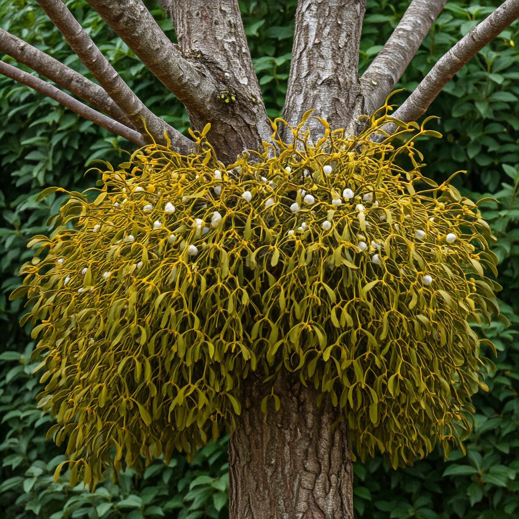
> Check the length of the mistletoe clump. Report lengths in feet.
2.5
